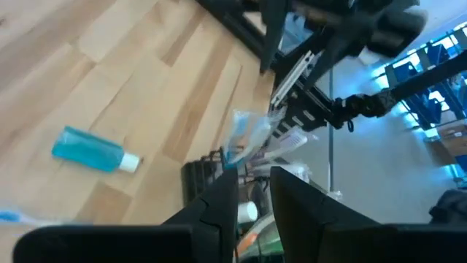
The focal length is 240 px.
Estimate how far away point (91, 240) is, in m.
0.04
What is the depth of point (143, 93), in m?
0.37
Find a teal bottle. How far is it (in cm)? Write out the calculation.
Pixel: (80, 147)
Edges: (92, 167), (101, 138)
Apparent span = √((101 − 92)² + (167 − 138)²) = 30 px
Real span ≈ 3.6 cm
Distance = focal length × real span / apparent span = 240 × 3.6 / 30 = 28.8 cm
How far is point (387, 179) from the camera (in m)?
2.98
